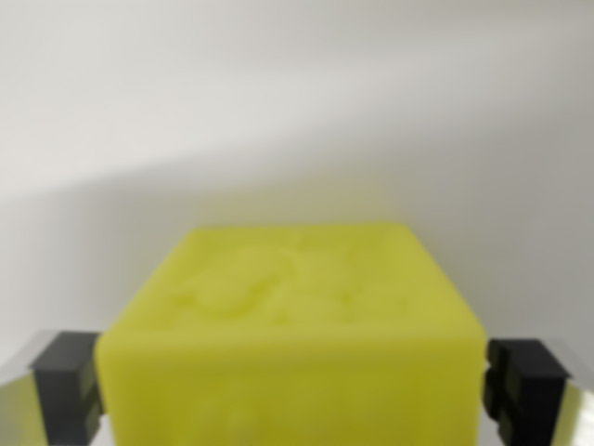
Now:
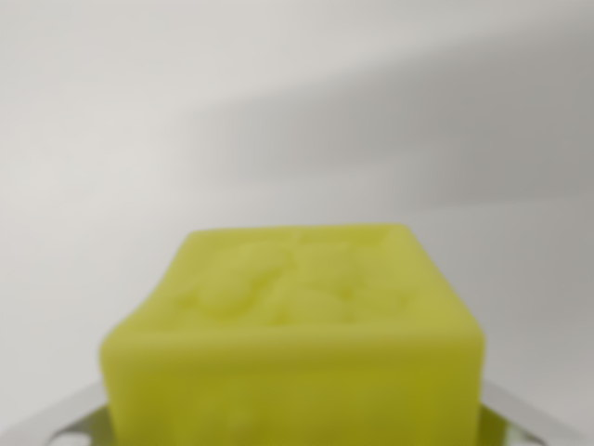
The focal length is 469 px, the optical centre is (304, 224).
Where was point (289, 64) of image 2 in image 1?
[266, 38]
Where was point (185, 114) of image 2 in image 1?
[48, 145]
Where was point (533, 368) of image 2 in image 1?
out of view
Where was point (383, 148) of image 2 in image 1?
[464, 212]
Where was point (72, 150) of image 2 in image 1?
out of view
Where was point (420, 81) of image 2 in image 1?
[552, 74]
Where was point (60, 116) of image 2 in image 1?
out of view
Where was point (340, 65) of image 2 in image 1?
[378, 39]
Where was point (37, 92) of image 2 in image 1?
out of view
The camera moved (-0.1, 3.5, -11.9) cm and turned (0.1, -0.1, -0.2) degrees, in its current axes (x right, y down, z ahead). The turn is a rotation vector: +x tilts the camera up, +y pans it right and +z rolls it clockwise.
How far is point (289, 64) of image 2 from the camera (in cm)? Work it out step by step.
Match in image 1: (266, 38)
Lens distortion: small
Corrected for the turn = (266, 38) rotated by (-0.1, 0.1, 0.2) degrees = (267, 39)
Shift in y = 39 - 64 = -25 px
Pixels from centre = 39 - 224 = -185 px
Depth = (focal length * move down - pixels from centre * move ahead) / shift = (469 * 3.5 - (-185) * (-11.9)) / (-25) = (1641.5 - 2201.5) / (-25) = -560 / (-25) = 22.4 cm
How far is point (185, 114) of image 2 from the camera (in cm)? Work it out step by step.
Match in image 1: (48, 145)
Lens distortion: small
Corrected for the turn = (48, 145) rotated by (-0.1, 0.1, 0.2) degrees = (49, 145)
Shift in x = 49 - 185 = -136 px
Pixels from centre = 49 - 304 = -255 px
Depth = (focal length * move right - pixels from centre * move ahead) / shift = (469 * (-0.1) - (-255) * (-11.9)) / (-136) = (-46.9 - 3034.5) / (-136) = -3081.4 / (-136) = 22.7 cm
